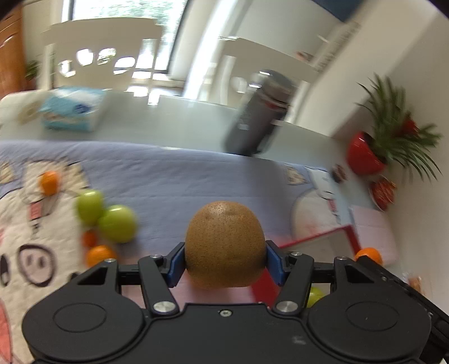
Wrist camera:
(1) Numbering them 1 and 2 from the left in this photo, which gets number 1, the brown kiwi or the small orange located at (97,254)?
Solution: The small orange
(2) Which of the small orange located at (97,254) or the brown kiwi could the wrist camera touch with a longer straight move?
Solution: The small orange
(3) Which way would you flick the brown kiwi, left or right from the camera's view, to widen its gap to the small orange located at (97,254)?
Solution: Right
